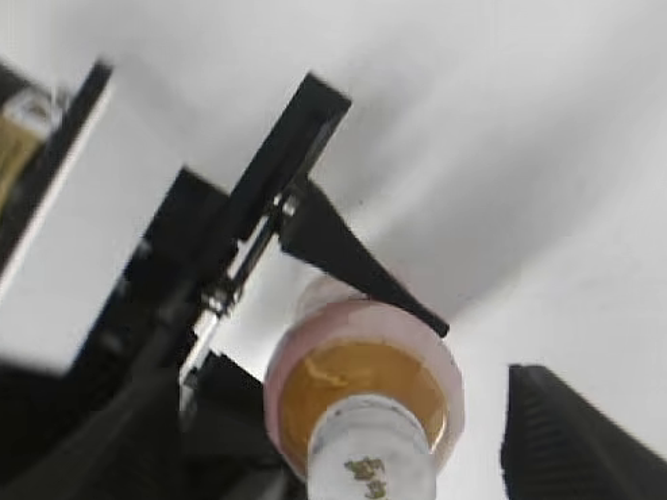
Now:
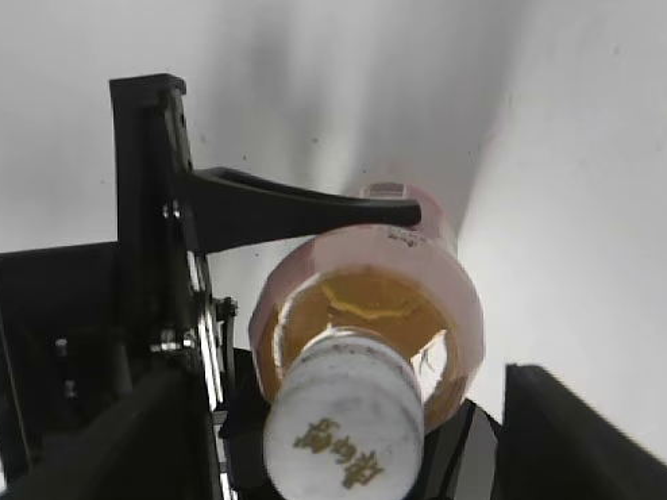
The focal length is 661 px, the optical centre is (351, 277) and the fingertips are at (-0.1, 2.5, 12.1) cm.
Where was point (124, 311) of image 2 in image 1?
[203, 256]
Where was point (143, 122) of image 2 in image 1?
[307, 121]
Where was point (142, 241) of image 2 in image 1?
[245, 212]
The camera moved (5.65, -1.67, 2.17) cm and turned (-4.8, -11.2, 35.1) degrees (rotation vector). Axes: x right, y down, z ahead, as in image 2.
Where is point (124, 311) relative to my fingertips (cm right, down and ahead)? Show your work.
In image 1: (203, 256)
Lens distortion: small
With the camera's turn undone = (203, 256) rotated by (4.8, 11.2, -35.1) degrees = (325, 254)
Parallax in x = 325 - 124 = 201 px
Pixels from centre = 325 - 351 = -26 px
Depth = (focal length * move right - pixels from centre * move ahead) / parallax = (661 * 5.65 - (-26) * 2.17) / 201 = (3734.65 - (-56.42)) / 201 = 3791.07 / 201 = 18.9 cm
Right of the camera = (x - centre x) * depth / focal length = (124 - 351) * 18.9 / 661 = -6.5 cm
Down from the camera = (y - centre y) * depth / focal length = (311 - 277) * 18.9 / 661 = 1.0 cm
From the fingertips = (right, down, depth) - fingertips = (-6.5, 1.0, 18.9) - (-0.1, 2.5, 12.1) = (-6.4, -1.5, 6.8) cm
Between the fingers? no
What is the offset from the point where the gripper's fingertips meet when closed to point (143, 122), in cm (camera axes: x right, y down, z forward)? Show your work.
In image 1: (307, 121)
Lens distortion: small
With the camera's turn undone = (307, 121) rotated by (4.8, 11.2, -35.1) degrees = (329, 82)
Parallax in x = 329 - 143 = 186 px
Pixels from centre = 329 - 351 = -22 px
Depth = (focal length * move right - pixels from centre * move ahead) / parallax = (661 * 5.65 - (-22) * 2.17) / 186 = (3734.65 - (-47.74)) / 186 = 3782.39 / 186 = 20.3 cm
Right of the camera = (x - centre x) * depth / focal length = (143 - 351) * 20.3 / 661 = -6.4 cm
Down from the camera = (y - centre y) * depth / focal length = (122 - 277) * 20.3 / 661 = -4.8 cm
From the fingertips = (right, down, depth) - fingertips = (-6.4, -4.8, 20.3) - (-0.1, 2.5, 12.1) = (-6.3, -7.3, 8.2) cm
Between the fingers? no
